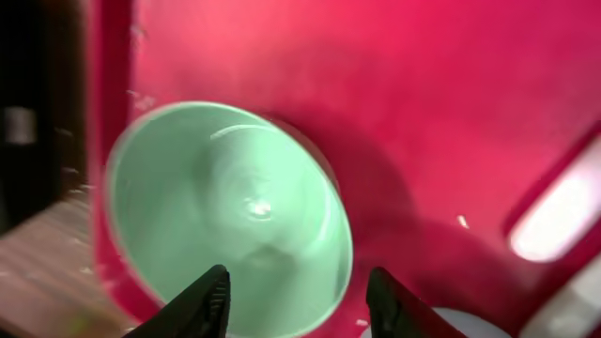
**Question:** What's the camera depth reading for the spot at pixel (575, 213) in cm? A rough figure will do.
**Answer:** 13 cm.

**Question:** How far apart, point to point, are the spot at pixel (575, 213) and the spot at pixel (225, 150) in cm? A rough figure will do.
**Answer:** 17 cm.

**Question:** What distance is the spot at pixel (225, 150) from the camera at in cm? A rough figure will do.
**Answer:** 17 cm.

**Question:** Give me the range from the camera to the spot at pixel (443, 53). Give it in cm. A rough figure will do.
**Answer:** 13 cm.

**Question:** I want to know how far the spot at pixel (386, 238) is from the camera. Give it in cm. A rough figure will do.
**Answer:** 17 cm.

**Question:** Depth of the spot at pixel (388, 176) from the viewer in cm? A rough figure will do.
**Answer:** 16 cm.

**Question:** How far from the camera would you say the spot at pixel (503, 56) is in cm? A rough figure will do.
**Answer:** 13 cm.

